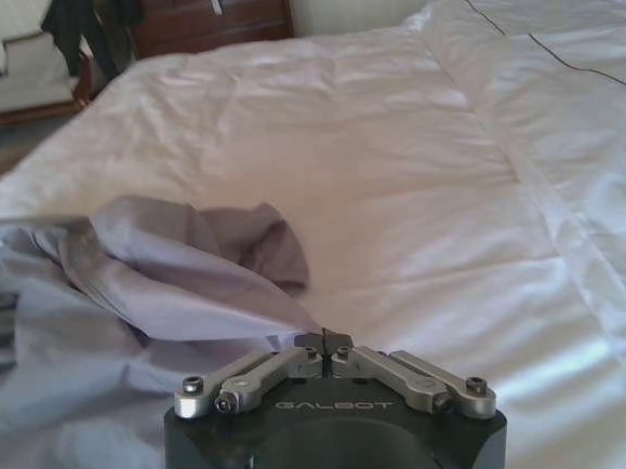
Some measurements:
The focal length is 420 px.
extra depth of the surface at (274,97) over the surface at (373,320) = 25.2 inches
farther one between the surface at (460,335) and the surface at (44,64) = the surface at (44,64)
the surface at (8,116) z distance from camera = 119.0 inches
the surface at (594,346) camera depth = 14.6 inches
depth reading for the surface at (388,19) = 132.0 inches
